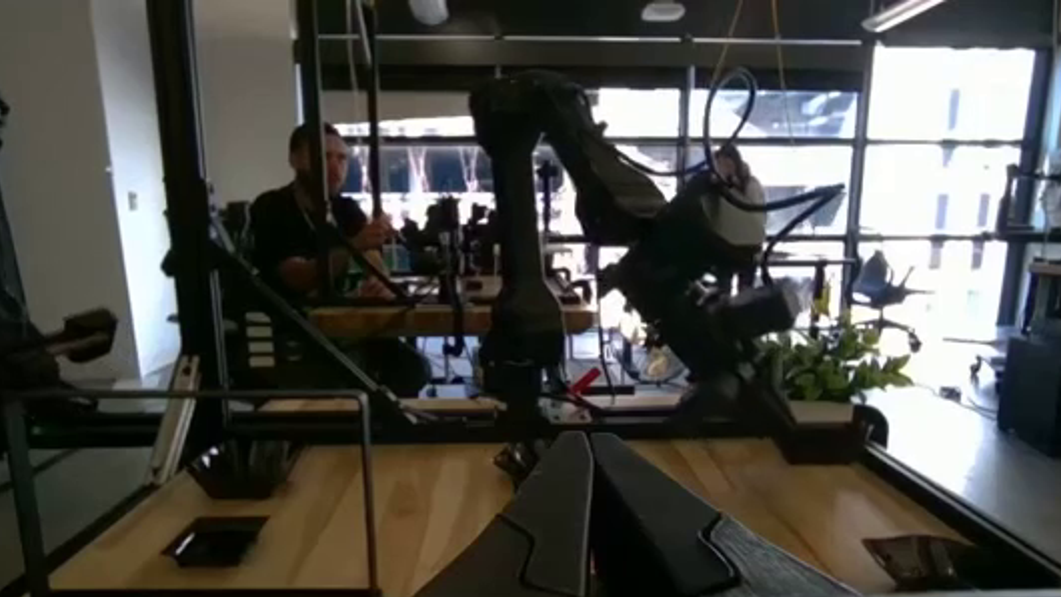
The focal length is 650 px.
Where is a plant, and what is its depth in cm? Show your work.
Position in the image: (833, 367)
Edge pixels: (827, 330), (847, 402)
Size in pixels = √((847 - 827)² + (402 - 330)²) = 75 px
Real size ≈ 7.9 cm
Distance from the camera = focal length · real size / size in pixels = 650 · 7.9 / 75 = 68.5 cm
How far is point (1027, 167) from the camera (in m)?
4.188
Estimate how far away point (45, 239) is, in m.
3.308
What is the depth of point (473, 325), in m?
1.670
